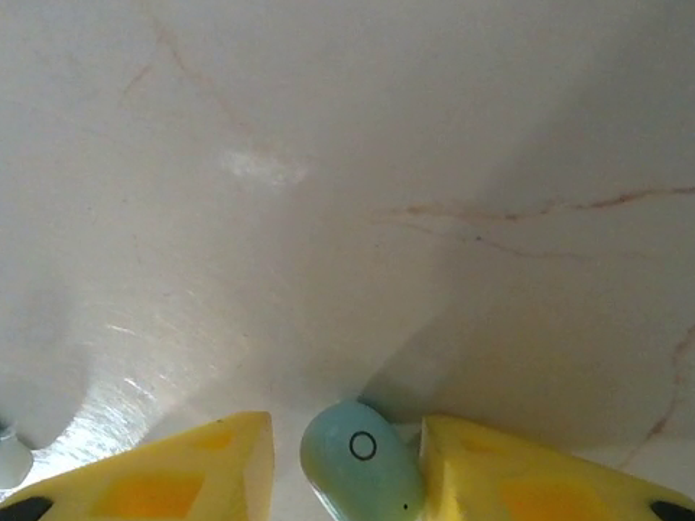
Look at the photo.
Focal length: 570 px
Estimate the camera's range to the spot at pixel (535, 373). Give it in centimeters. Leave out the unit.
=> 7.8
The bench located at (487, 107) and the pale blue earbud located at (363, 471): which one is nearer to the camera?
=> bench
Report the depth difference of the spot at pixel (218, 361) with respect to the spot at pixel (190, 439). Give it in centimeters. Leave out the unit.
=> 2.0
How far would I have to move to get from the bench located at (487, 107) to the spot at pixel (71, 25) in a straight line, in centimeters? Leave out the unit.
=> 5.5
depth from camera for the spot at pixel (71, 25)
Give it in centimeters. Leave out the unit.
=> 7.3
